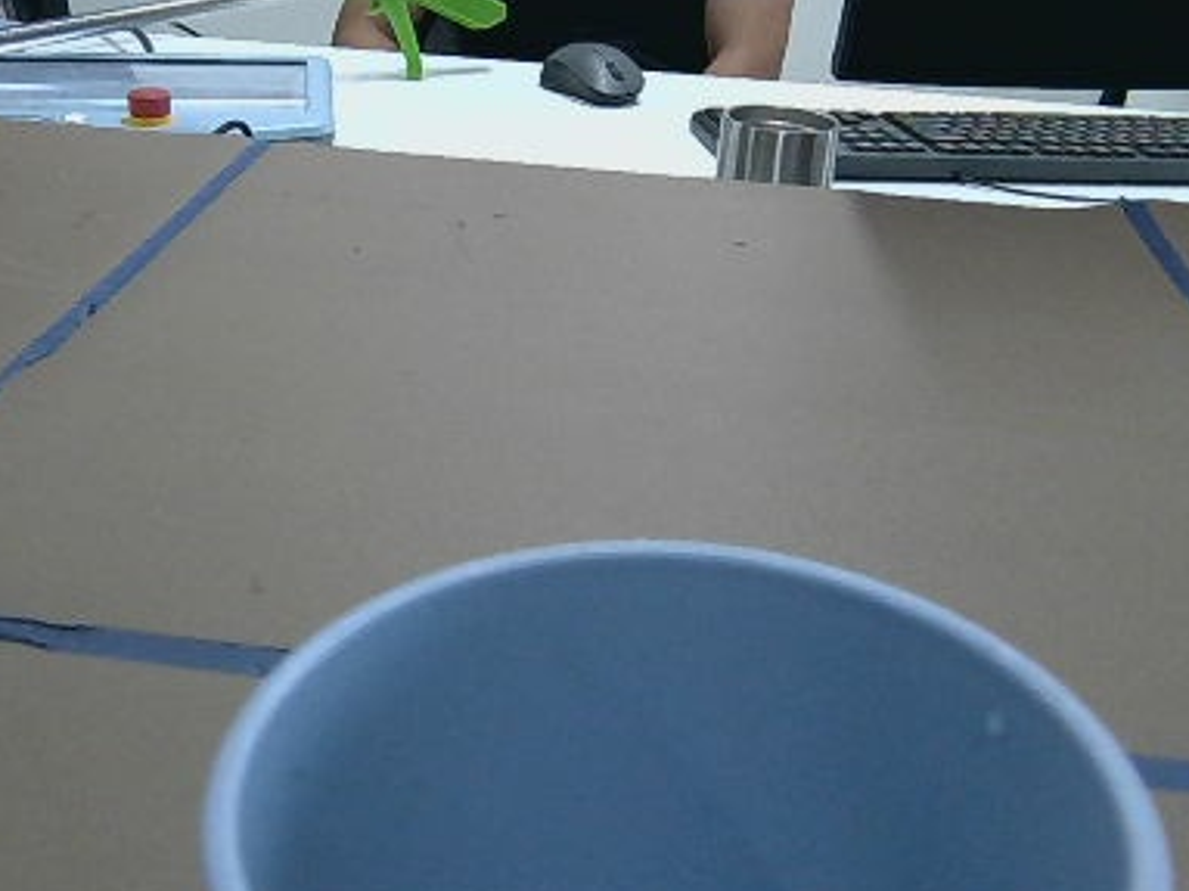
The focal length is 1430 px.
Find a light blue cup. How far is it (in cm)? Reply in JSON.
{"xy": [625, 811], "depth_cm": 16.1}
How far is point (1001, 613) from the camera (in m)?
0.342
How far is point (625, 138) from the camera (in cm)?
111.8
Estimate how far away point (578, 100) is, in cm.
122.6
